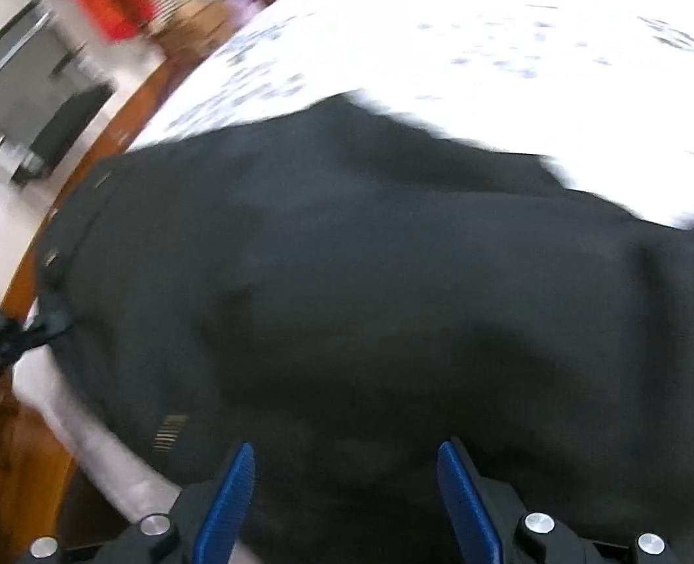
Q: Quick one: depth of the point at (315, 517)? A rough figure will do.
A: around 147 millimetres
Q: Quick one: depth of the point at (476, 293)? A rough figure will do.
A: around 127 millimetres
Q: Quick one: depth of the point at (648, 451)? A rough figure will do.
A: around 90 millimetres
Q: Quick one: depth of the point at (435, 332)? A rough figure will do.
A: around 130 millimetres
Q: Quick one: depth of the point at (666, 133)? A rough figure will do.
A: around 207 millimetres
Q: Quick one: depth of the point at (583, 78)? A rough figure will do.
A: around 261 millimetres
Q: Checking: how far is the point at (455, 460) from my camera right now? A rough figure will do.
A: around 94 millimetres
